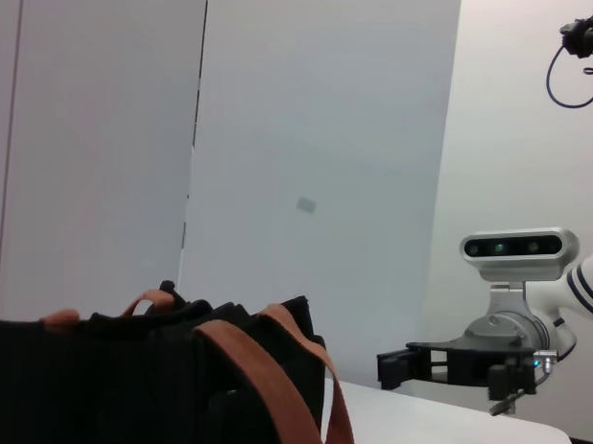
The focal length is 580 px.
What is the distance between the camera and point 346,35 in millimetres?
921

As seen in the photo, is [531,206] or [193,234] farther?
[531,206]

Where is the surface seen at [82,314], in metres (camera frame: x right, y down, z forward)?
(-0.268, 0.115, 0.731)

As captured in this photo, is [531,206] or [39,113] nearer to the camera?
[39,113]

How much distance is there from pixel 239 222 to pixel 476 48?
1.690m

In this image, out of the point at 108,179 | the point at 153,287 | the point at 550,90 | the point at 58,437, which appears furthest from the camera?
the point at 550,90

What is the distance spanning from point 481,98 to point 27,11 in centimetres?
201.4

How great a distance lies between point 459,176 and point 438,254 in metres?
0.321

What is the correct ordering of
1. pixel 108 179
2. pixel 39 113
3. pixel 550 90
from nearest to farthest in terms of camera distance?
pixel 39 113, pixel 108 179, pixel 550 90

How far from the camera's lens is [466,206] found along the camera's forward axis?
92.14 inches

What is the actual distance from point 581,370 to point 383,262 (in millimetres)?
2061

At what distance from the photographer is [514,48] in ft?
7.449

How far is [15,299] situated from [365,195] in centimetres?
52.8

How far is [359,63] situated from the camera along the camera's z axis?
36.21 inches

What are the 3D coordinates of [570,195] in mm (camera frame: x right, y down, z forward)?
(1042, -102, 2263)

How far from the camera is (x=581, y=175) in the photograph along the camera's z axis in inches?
88.60

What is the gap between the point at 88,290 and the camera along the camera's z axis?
73.6 centimetres

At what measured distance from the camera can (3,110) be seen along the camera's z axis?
55.5 centimetres

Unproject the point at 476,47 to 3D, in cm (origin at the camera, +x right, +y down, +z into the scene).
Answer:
(69.6, -67.7, 229.8)

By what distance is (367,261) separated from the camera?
93.0 centimetres

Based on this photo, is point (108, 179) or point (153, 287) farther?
point (153, 287)

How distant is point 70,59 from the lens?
636 millimetres

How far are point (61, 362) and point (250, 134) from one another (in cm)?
71.3
